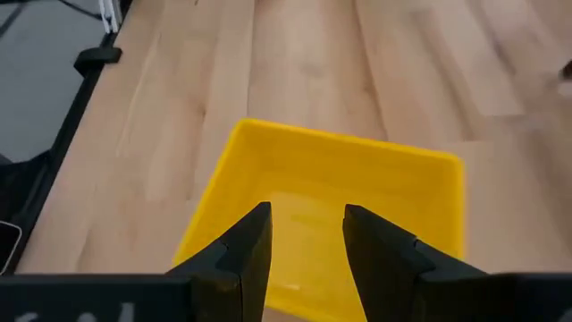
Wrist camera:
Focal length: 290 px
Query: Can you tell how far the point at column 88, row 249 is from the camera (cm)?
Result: About 24.6 cm
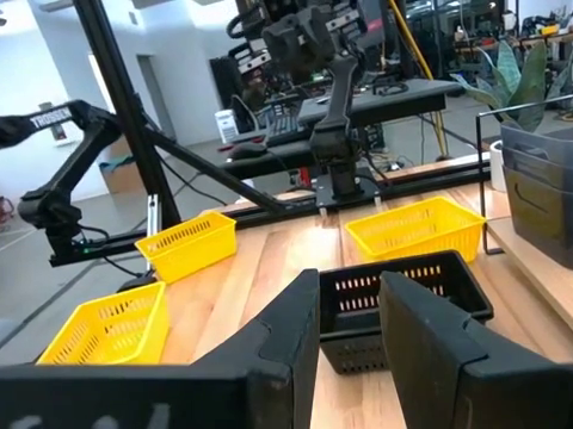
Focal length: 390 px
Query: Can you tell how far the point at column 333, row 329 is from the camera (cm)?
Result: About 41.7 cm
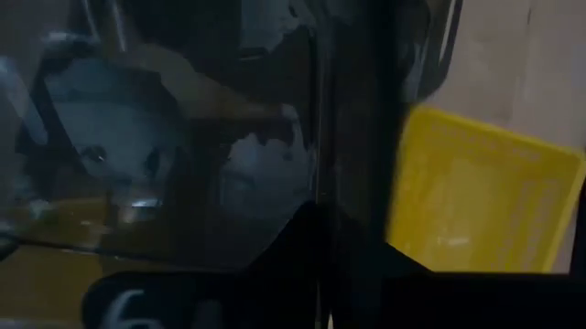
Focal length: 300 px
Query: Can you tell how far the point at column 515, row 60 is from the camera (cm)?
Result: About 26.6 cm
